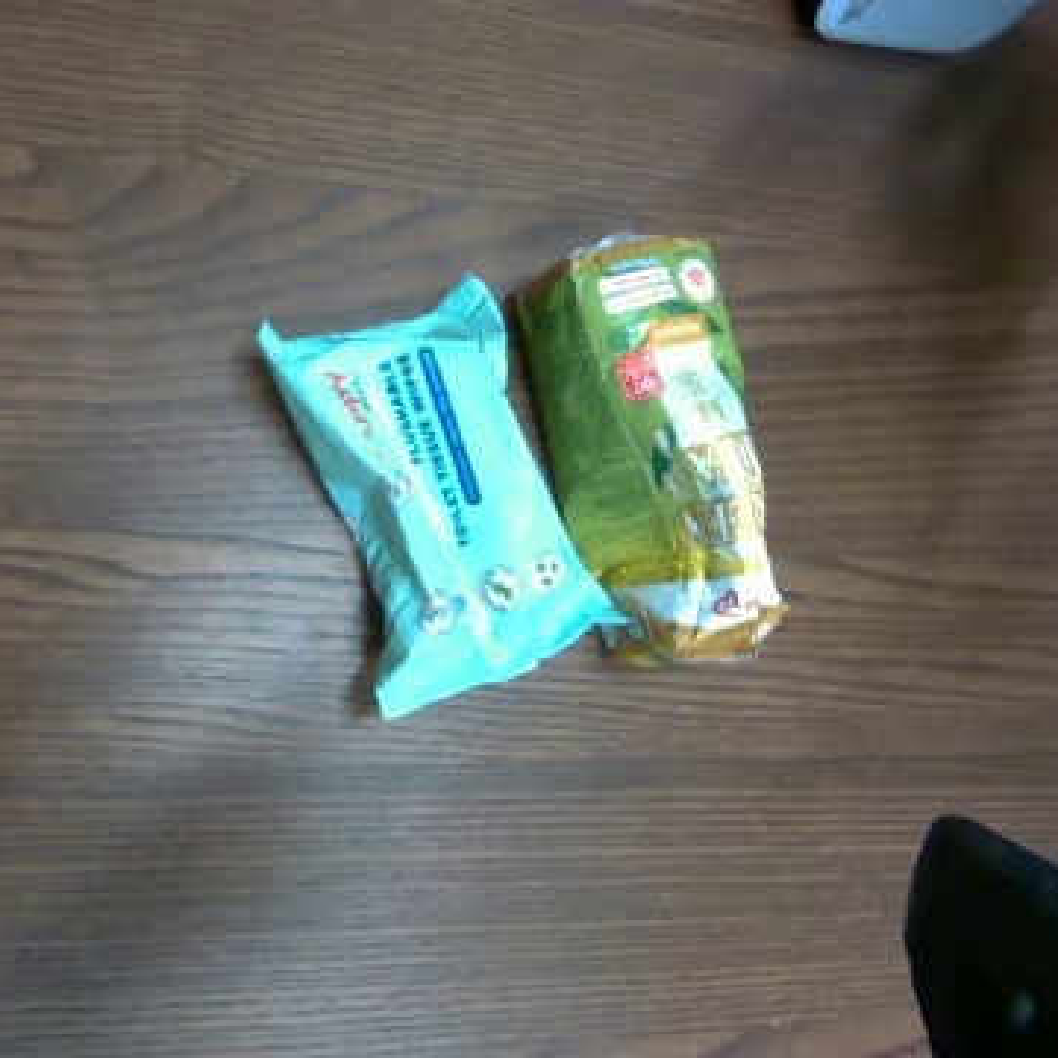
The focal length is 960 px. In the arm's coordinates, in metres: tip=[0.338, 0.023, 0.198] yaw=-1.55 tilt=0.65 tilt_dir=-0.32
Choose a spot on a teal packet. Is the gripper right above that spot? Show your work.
Teal packet: at (395, 386)
Going straight down, the gripper lands at: (225, 736)
Offset right in the image ≈ 0.044 m
Offset up in the image ≈ 0.104 m
Image right, in the arm's axes = (cos(yaw), sin(yaw)) = (cos(-1.55), sin(-1.55)) = (0.021, -1.000)
Image up, in the arm's axes = (-sin(yaw), cos(yaw)) = (1.000, 0.021)
Move = offset right * image right + offset up * image up = 0.044 * (0.021, -1.000) + 0.104 * (1.000, 0.021) = (0.105, -0.042) m
Goal = tip + move = (0.338, 0.023) + (0.105, -0.042) = (0.443, -0.019) m
Length of the move = sqrt(0.105^2 + (-0.042)^2) = 0.113 m
Lined up (within 0.02 m)? 0.113 >= 0.02, so no
